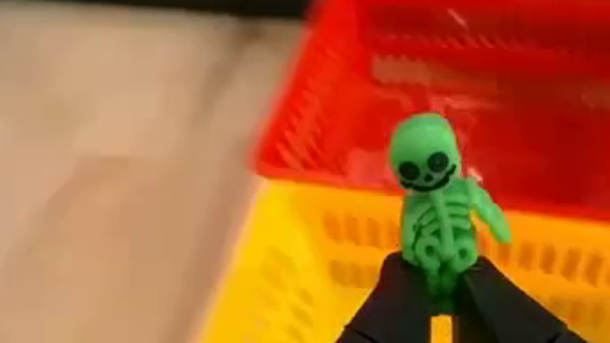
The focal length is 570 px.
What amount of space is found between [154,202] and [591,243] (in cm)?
18.1

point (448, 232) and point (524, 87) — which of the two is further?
point (524, 87)

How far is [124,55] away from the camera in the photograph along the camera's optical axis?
328 mm

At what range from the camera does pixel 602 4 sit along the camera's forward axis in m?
0.21

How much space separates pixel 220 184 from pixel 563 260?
15.1 cm

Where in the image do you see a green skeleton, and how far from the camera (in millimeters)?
[434,209], 99 millimeters

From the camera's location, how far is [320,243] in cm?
19.2

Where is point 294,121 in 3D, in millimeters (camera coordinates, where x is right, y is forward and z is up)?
(-3, 208, 18)

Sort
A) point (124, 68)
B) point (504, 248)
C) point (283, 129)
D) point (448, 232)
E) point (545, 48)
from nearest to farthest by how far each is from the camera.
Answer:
point (448, 232) → point (504, 248) → point (283, 129) → point (545, 48) → point (124, 68)

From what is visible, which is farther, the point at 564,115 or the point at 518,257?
the point at 564,115

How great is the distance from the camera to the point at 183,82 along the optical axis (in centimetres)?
30.7

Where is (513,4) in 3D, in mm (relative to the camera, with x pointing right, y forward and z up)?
(86, 226, 69)

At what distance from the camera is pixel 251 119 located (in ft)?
0.93

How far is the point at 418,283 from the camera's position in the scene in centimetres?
9.0

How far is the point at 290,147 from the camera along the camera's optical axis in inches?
8.11

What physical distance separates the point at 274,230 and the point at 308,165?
0.146 feet

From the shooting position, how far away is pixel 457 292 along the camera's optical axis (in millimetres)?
89
